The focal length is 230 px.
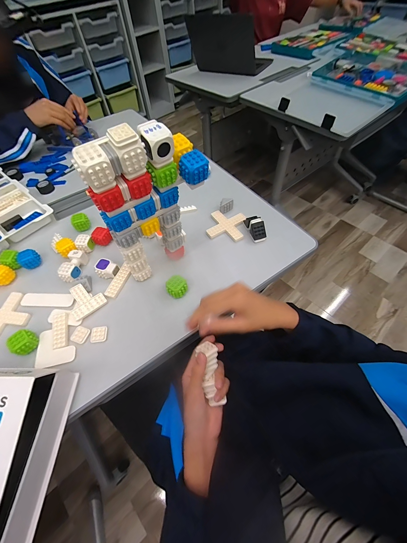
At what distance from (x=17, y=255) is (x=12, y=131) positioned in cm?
48.5

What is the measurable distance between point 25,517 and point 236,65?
1.52 meters

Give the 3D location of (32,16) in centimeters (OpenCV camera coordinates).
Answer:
(-47.4, -70.8, 63.5)

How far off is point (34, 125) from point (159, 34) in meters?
1.94

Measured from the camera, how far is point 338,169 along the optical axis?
1.45 m

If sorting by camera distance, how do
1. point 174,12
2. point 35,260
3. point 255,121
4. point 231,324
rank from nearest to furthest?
point 231,324
point 35,260
point 255,121
point 174,12

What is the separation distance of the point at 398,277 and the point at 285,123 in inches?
36.81

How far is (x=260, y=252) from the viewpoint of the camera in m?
0.52

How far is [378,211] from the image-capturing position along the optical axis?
1435 mm

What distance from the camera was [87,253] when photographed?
0.52m

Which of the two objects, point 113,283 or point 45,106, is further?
point 45,106

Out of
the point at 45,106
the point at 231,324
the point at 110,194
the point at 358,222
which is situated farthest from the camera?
the point at 358,222

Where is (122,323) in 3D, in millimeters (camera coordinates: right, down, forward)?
(-151, 98, 429)

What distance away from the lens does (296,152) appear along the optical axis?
1.13 metres

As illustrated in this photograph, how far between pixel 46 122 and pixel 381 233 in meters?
1.68

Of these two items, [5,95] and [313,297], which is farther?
[313,297]

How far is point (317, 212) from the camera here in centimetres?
143.6

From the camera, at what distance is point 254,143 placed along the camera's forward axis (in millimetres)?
1730

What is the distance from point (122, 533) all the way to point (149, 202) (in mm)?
982

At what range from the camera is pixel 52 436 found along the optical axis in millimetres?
324

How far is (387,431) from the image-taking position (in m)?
0.21

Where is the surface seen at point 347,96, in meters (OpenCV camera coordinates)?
(0.553, -0.673, 0.878)

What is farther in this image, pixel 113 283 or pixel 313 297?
pixel 313 297
